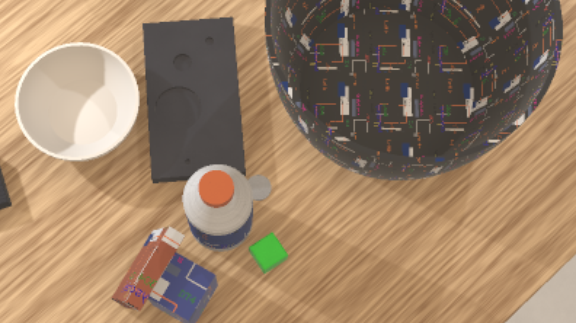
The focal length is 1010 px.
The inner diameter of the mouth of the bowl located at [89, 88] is 4.4 inches.
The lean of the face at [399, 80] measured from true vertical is 90°.
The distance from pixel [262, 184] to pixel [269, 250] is 3.0 inches.
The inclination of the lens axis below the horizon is 75°.
